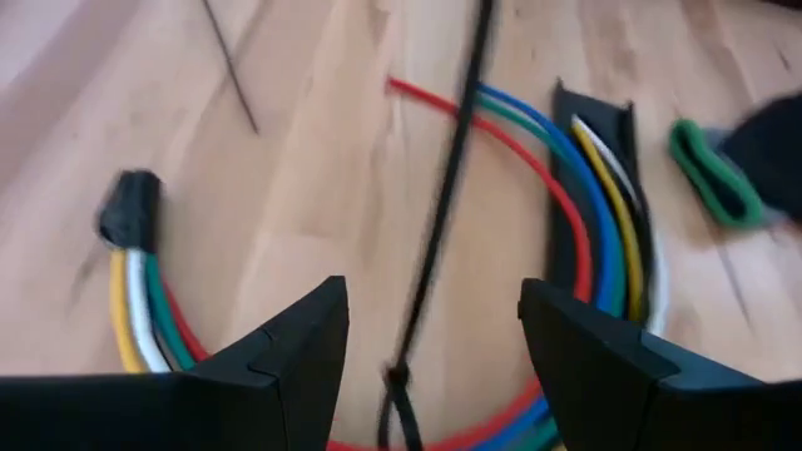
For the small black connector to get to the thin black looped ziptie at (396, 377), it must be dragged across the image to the right.
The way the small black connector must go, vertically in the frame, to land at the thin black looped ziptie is down.
